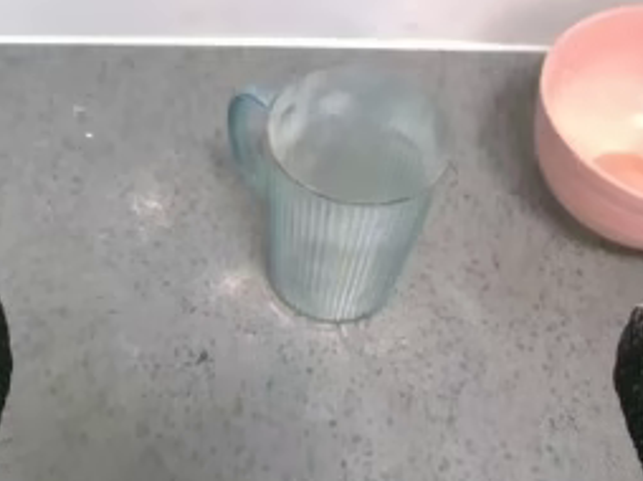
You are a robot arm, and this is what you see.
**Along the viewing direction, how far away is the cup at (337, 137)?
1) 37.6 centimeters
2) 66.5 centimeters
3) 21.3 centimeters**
1) 37.6 centimeters

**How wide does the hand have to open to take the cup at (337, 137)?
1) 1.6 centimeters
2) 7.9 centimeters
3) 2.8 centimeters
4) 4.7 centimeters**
2) 7.9 centimeters

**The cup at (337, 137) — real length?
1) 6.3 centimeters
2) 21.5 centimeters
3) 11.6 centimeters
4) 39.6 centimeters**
3) 11.6 centimeters

